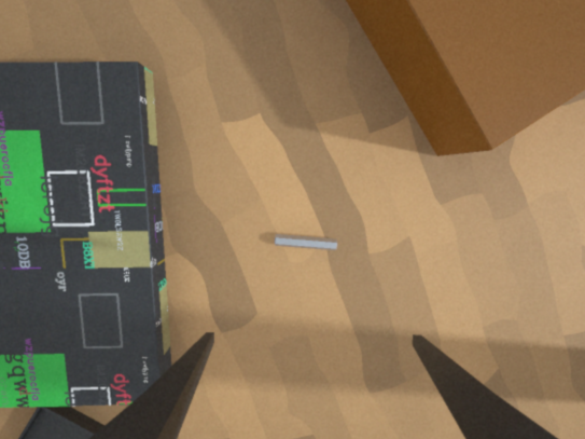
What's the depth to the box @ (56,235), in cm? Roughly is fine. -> Approximately 24 centimeters
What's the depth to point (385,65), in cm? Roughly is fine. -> Approximately 25 centimeters
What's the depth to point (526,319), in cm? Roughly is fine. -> Approximately 28 centimeters
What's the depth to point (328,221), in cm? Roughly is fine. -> Approximately 27 centimeters
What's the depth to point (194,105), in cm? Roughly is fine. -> Approximately 26 centimeters
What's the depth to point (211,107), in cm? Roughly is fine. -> Approximately 26 centimeters
